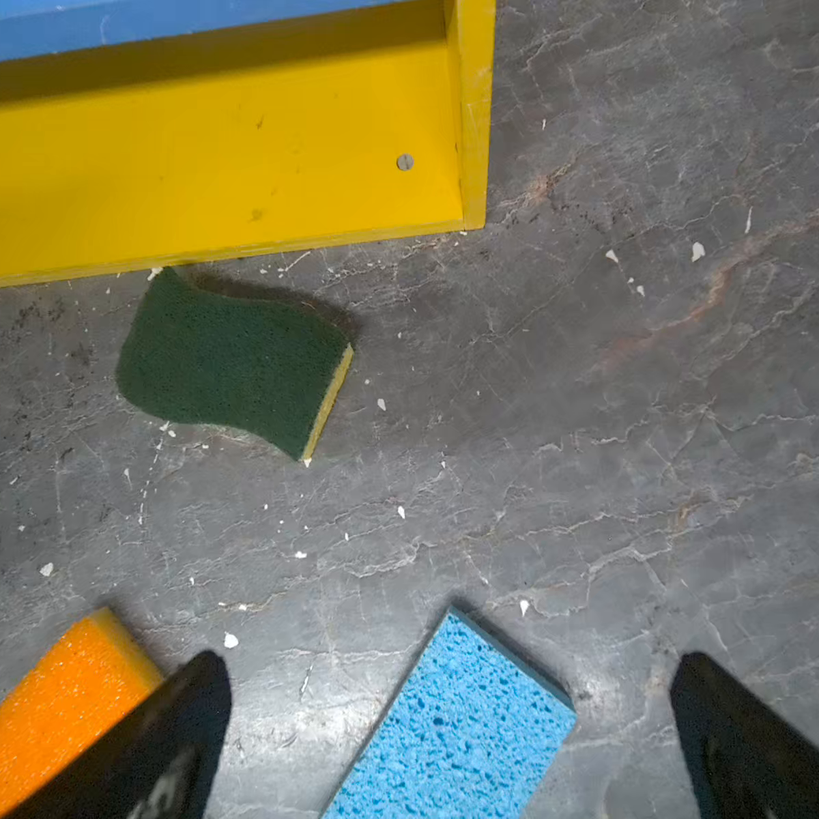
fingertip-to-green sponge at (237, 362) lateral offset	Left by 109 mm
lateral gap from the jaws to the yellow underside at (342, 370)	Left by 57 mm
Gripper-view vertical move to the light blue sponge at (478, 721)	Down
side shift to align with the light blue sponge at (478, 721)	Right by 15 mm
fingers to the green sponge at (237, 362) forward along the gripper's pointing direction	164 mm
